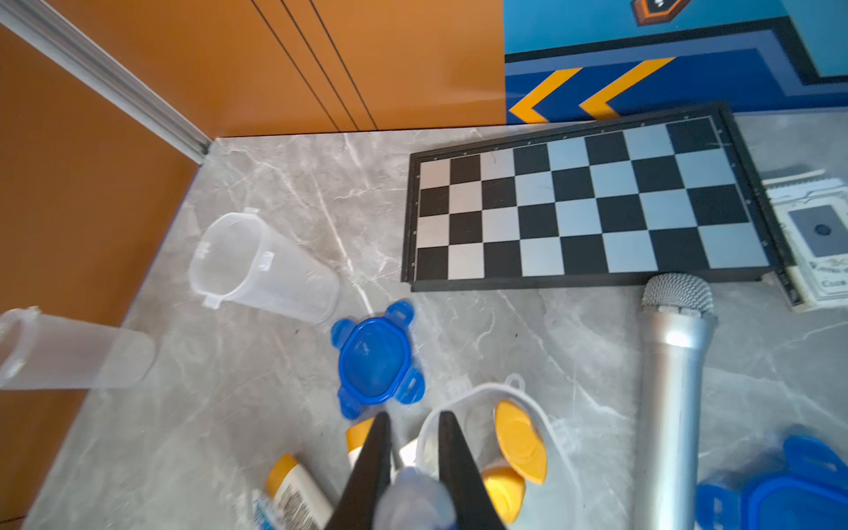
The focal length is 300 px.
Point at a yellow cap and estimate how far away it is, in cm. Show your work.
Pixel: (519, 440)
Endpoints: (502, 452), (538, 433)
Span in pixels = √((538 - 502)² + (452 - 433)²) = 41 px
Real span ≈ 2.2 cm
Depth = focal length × real span / span in pixels = 300 × 2.2 / 41 = 16.1 cm
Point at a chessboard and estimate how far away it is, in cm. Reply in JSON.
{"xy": [614, 201], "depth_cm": 27.9}
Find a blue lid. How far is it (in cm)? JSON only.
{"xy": [378, 374], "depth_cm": 31.7}
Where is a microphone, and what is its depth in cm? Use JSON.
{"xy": [678, 321], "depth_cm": 22.6}
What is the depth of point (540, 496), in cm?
25.0
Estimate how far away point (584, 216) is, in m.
0.282
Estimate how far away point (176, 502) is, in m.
0.345
